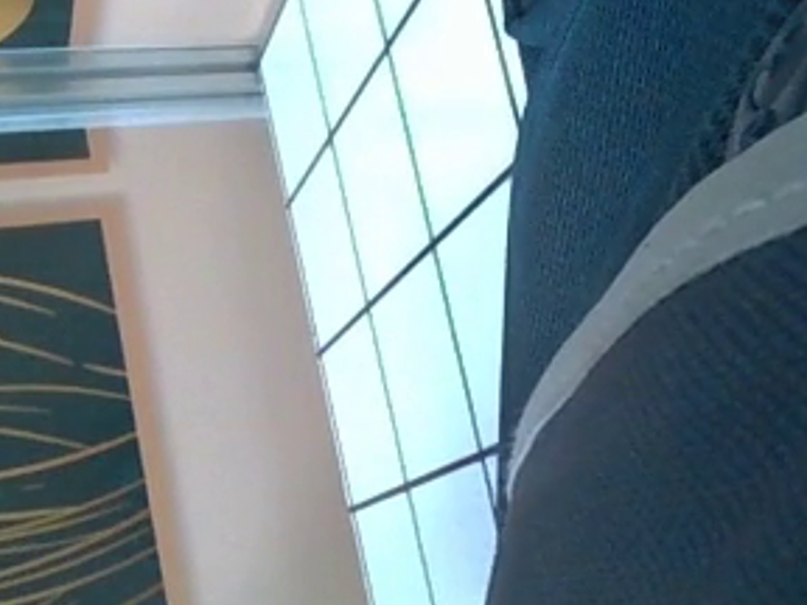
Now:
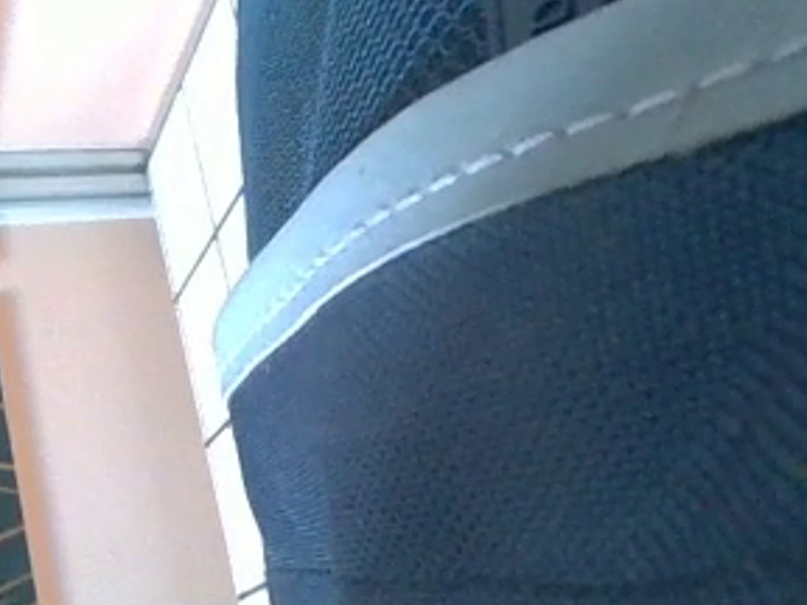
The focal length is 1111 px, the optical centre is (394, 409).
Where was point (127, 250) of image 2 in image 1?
[237, 153]
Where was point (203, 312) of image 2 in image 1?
[316, 218]
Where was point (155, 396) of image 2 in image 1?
[265, 302]
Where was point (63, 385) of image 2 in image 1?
[173, 290]
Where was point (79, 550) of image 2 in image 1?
[190, 456]
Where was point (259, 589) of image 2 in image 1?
[375, 507]
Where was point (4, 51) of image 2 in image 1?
out of view
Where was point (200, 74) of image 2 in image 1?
out of view
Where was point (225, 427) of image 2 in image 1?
[338, 336]
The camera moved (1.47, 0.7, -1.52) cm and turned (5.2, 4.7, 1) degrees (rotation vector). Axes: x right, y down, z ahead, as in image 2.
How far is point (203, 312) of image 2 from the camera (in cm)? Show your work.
Same point in image 1: (316, 218)
Lens distortion: small
With the camera's turn undone = (316, 218) rotated by (-5.2, -4.7, -1) degrees = (223, 321)
Parallax in x = 223 - 203 = 20 px
Pixels from centre = 223 - 394 = -171 px
Depth = (focal length × move right - pixels from centre × move ahead) / parallax = (1111 × 1.47 - (-171) × (-1.52)) / 20 = (1633.17 - 259.92) / 20 = 1373.25 / 20 = 68.7 cm
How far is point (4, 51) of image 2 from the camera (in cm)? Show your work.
Same point in image 1: out of view, so can't triangulate
Depth by eye ≈ 65.1 cm
